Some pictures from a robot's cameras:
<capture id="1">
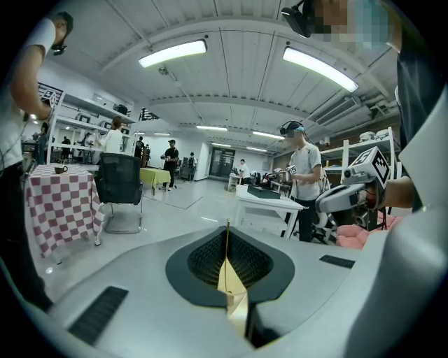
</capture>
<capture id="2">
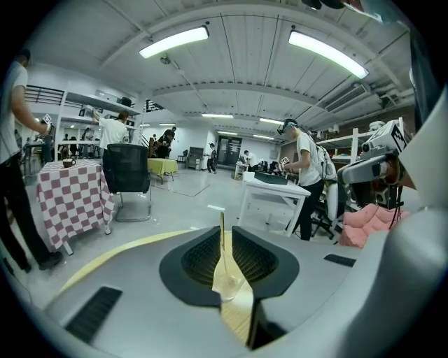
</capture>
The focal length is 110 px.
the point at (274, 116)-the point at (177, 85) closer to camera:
The point at (177, 85).
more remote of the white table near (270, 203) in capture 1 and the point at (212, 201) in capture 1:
The point at (212, 201) in capture 1.
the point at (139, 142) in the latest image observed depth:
8.7 feet.
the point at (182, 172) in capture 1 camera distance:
17.1 feet.
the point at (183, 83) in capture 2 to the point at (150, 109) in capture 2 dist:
14.7 feet.
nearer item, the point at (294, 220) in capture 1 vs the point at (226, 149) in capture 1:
The point at (294, 220) in capture 1.
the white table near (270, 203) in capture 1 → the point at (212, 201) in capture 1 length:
7.9 feet.
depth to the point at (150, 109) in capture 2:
16.5 feet.
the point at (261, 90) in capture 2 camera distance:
7.1 feet.
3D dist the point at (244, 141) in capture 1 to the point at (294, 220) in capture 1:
14.7 feet.
